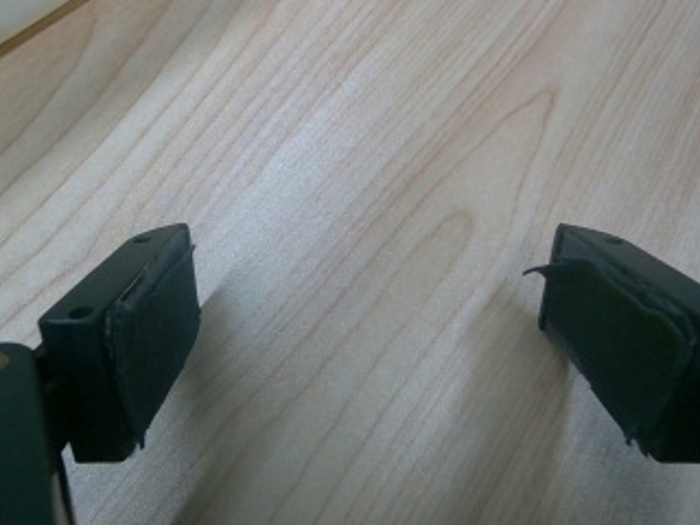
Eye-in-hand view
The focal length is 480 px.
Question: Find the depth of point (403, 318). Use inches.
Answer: 4.1

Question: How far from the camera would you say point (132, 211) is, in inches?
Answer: 4.4

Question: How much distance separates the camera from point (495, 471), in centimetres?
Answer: 9.2

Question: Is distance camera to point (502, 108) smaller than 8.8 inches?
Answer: Yep.

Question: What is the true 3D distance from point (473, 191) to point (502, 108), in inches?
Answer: 1.2

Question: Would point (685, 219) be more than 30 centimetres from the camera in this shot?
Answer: Nope.

